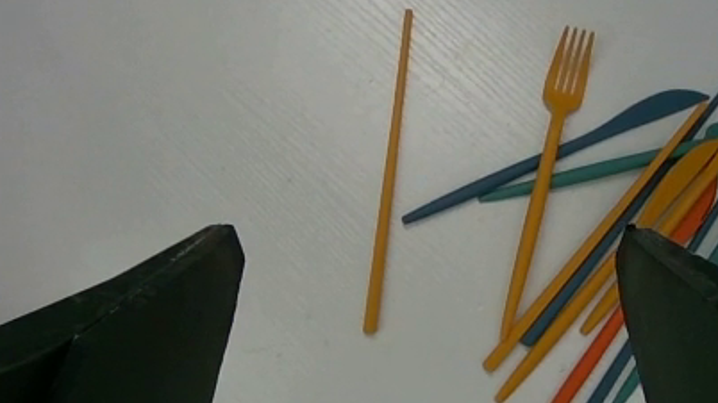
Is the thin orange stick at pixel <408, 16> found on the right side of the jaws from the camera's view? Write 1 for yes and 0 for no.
0

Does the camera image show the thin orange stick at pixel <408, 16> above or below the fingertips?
above

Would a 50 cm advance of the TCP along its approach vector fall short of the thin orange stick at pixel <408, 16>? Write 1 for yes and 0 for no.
0

